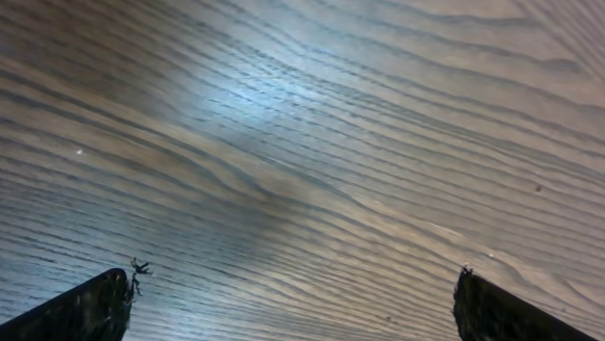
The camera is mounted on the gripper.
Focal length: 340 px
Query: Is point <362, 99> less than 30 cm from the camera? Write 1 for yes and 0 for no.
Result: 1
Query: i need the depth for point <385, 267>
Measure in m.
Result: 0.189
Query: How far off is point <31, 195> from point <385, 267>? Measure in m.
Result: 0.167
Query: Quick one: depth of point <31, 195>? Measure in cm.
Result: 12.2
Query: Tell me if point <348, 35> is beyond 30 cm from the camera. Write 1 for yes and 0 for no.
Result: 0
